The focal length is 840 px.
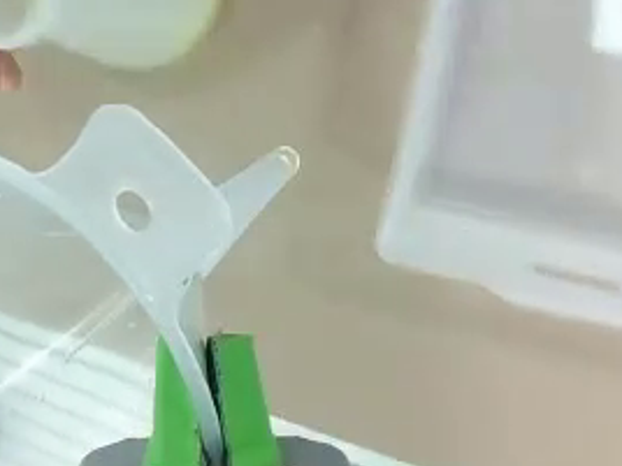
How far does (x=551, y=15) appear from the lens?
44.3cm

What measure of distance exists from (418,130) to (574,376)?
187mm

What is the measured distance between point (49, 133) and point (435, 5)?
0.848 ft

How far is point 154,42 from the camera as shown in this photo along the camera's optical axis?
439 mm

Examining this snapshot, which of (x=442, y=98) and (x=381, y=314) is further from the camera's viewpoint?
(x=381, y=314)

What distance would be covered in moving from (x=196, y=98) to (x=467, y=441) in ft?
0.91

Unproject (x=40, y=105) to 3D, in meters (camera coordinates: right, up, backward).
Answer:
(-0.172, 0.081, -0.513)

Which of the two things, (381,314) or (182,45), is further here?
(381,314)

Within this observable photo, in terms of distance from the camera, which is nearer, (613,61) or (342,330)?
(613,61)

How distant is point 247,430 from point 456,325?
398 millimetres

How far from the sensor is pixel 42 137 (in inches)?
20.48

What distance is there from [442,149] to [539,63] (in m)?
0.07

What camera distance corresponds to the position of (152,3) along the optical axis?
1.331ft

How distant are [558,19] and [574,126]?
6.0cm

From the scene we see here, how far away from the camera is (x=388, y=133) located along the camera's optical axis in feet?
1.57

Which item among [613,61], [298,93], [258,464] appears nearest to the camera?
[258,464]

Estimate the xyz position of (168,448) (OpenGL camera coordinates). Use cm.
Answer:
(-2.0, -3.1, -11.8)

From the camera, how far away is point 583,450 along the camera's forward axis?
0.52 metres

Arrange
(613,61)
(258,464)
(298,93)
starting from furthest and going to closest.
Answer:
(298,93) → (613,61) → (258,464)

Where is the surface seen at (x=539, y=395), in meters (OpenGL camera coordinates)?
(0.145, -0.101, -0.509)

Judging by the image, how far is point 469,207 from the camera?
1.588 ft

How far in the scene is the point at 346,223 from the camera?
19.68 inches

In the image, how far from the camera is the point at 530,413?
514mm
